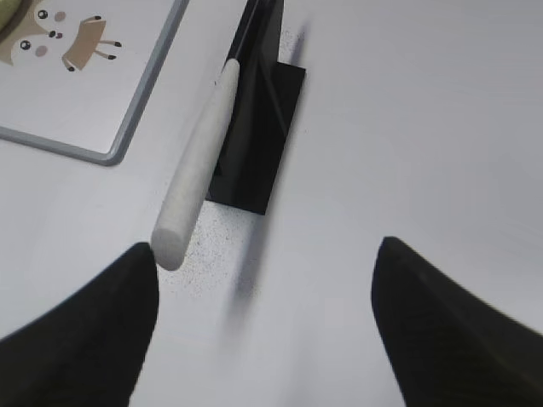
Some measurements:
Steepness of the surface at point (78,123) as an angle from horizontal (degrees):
1°
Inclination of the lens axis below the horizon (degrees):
73°
